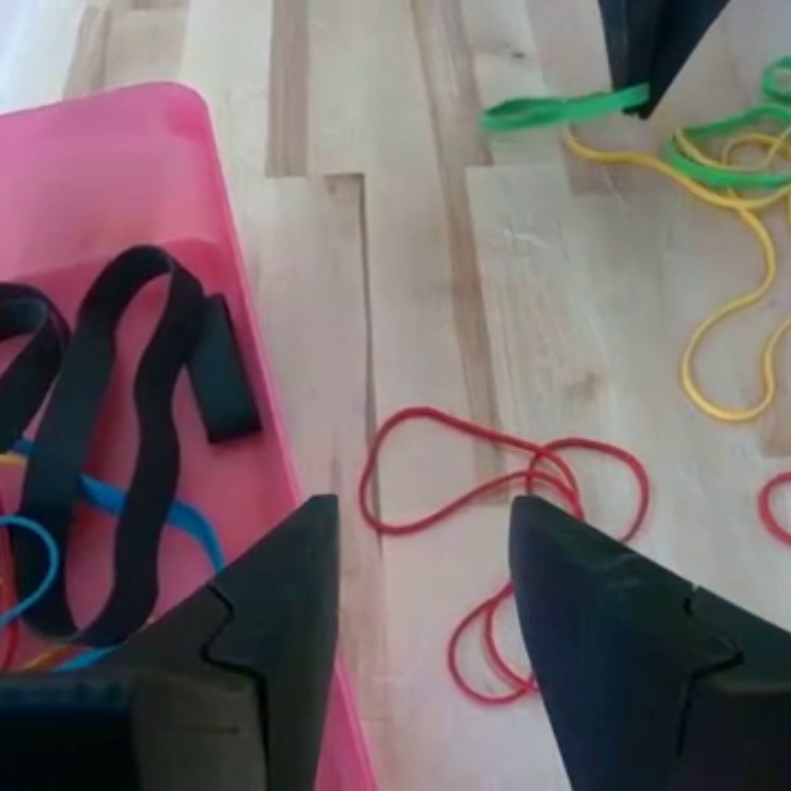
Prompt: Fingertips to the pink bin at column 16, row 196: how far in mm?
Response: 249 millimetres.

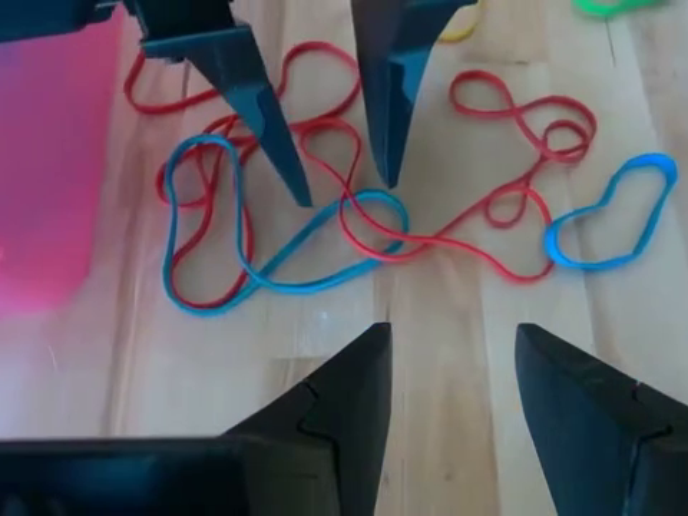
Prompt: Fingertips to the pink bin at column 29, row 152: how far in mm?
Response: 164 millimetres.

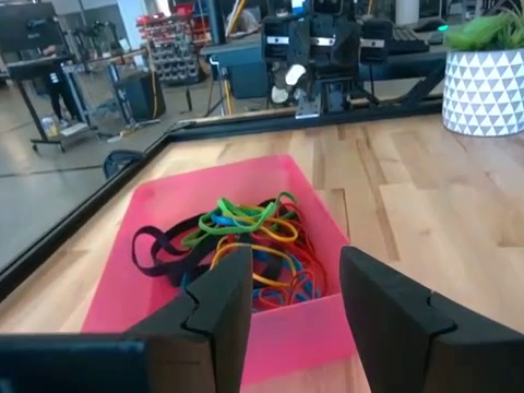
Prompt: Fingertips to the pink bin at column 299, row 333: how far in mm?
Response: 140 millimetres.

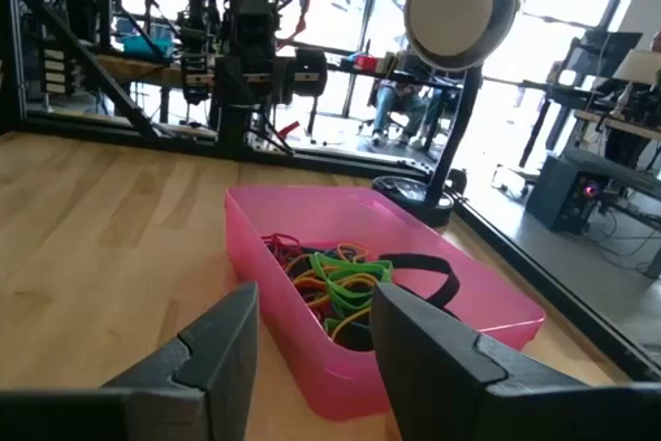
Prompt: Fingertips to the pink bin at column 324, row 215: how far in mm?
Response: 391 millimetres.

